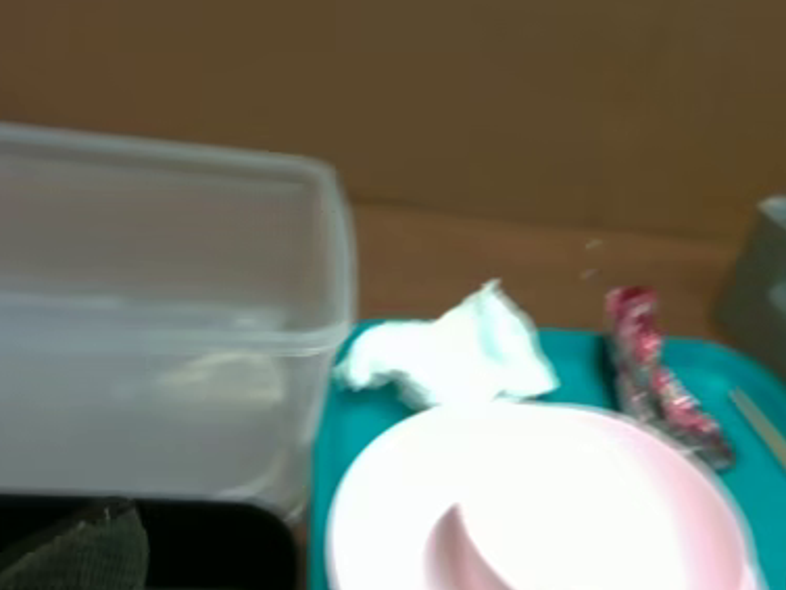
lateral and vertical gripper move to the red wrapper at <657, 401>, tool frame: 11 centimetres right and 15 centimetres down
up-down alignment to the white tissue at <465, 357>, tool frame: 13 centimetres down
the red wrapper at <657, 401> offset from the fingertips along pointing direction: 25 centimetres
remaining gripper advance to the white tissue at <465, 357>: 27 centimetres
